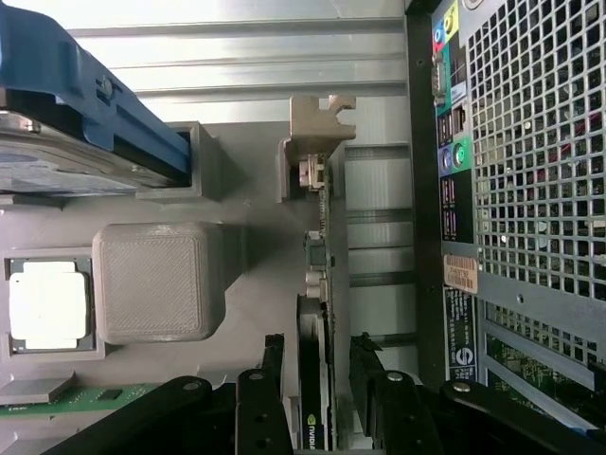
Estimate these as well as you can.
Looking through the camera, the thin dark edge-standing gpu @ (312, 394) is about 154mm away.
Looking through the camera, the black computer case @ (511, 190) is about 149mm away.
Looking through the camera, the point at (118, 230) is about 88mm away.
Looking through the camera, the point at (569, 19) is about 115mm away.
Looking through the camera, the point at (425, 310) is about 221mm away.
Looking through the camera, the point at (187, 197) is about 187mm away.
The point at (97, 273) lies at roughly 87mm from the camera.
